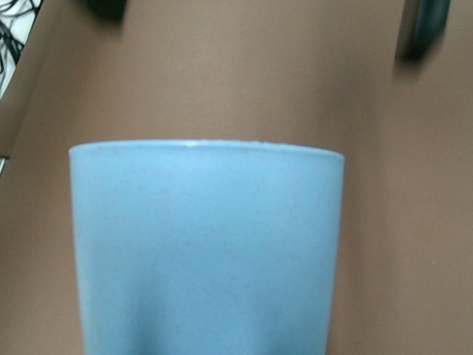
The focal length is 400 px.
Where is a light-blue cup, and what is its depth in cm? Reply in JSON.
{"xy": [206, 237], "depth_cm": 8.0}
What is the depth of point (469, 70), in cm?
66.7
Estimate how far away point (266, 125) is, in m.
0.61
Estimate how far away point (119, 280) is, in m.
0.09
